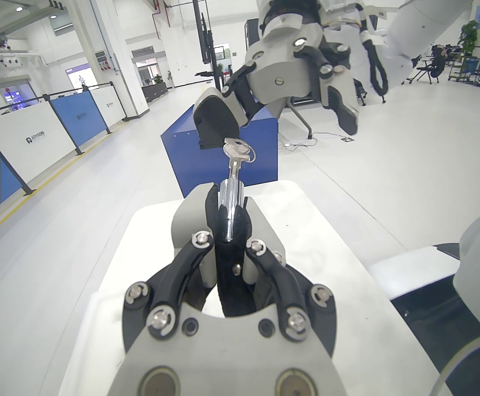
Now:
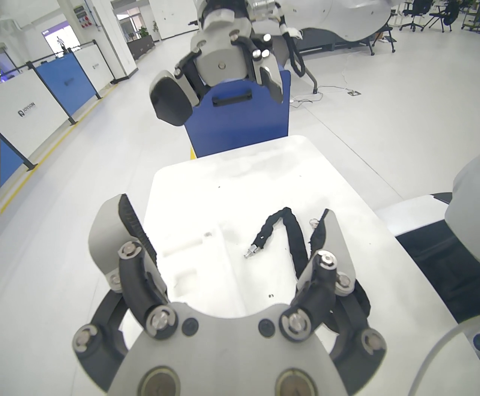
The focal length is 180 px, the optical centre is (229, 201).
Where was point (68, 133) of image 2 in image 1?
[72, 162]
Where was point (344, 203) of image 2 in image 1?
[336, 262]
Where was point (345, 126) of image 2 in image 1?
[339, 170]
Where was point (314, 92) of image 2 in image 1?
[309, 137]
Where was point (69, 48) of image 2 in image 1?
[86, 87]
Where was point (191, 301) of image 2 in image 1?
hidden
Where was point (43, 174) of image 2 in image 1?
[39, 200]
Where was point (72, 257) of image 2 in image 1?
[46, 292]
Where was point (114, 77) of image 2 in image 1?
[126, 115]
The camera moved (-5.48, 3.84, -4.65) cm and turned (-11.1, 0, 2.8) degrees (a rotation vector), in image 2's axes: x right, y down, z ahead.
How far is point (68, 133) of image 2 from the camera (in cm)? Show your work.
Same point in image 1: (72, 162)
Lens distortion: too large to triangulate
Estimated depth ~ 306.6 cm
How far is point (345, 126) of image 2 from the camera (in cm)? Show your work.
Same point in image 1: (339, 170)
Lens distortion: small
With the camera's turn undone = (339, 170) rotated by (11.1, 0, -2.8) degrees = (343, 127)
Disparity in x = 343 - 345 = -2 px, too small to triangulate
Estimated depth ~ 170.8 cm
